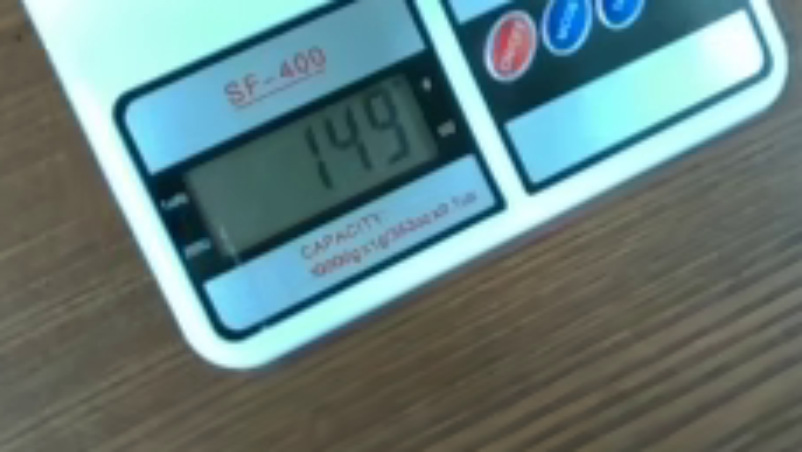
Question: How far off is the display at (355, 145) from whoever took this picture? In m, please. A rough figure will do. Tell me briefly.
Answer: The display at (355, 145) is at a depth of 0.24m.

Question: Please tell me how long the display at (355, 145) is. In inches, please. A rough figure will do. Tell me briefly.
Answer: Taking its longest dimension, the display at (355, 145) measures about 2in.

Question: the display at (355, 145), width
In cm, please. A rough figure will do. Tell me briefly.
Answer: The estimated width of the display at (355, 145) is 2cm.

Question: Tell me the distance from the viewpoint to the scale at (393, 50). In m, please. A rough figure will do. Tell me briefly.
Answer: The scale at (393, 50) sits 0.24m from the camera.

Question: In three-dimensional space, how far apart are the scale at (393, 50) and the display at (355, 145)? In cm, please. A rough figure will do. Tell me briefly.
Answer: As the crow flies, the scale at (393, 50) to the display at (355, 145) is 2cm.

